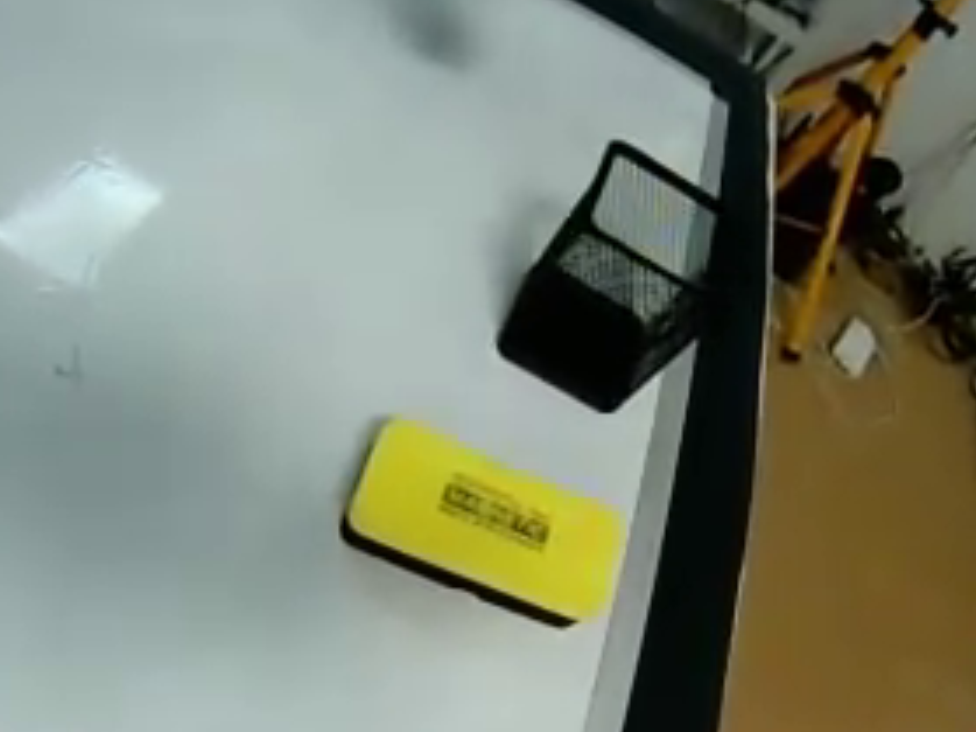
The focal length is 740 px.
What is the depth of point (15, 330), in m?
0.259
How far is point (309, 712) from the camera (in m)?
0.252
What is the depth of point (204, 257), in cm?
31.6
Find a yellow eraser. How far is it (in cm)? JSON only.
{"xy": [439, 509], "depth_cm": 28.6}
